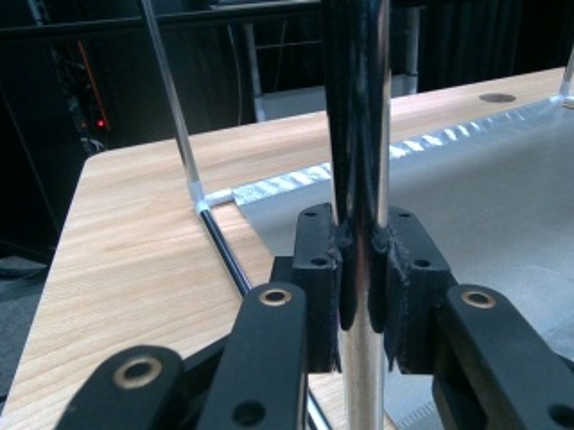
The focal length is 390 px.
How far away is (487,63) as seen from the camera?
2.13m

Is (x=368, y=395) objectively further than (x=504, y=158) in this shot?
No

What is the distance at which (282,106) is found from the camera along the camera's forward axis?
170.2 centimetres

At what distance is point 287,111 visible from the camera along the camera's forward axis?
5.644ft

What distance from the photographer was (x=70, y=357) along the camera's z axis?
0.717ft

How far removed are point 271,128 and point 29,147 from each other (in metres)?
0.95

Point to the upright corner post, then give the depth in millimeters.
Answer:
[365, 357], 89 millimeters

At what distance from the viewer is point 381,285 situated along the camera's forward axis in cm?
8.4

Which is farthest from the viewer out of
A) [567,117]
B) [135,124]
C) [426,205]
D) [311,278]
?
[135,124]

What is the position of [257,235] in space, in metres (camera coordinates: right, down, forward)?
(-0.022, 0.016, 0.300)

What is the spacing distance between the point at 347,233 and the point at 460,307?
27 mm

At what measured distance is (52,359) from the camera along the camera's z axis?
21.9 cm

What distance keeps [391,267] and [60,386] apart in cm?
19.8

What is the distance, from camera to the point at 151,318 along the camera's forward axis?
0.777 feet

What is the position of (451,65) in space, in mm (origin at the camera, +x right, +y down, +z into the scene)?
(931, -850, 2137)

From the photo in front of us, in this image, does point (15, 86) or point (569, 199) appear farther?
point (15, 86)

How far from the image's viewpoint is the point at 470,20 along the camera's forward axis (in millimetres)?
2043

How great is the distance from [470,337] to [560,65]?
1.61 metres
